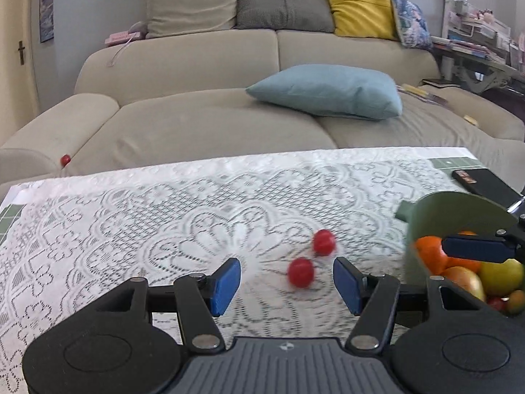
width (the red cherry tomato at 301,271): 2.9 cm
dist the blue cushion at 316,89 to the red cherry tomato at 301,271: 58.8 cm
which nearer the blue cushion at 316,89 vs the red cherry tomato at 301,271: the red cherry tomato
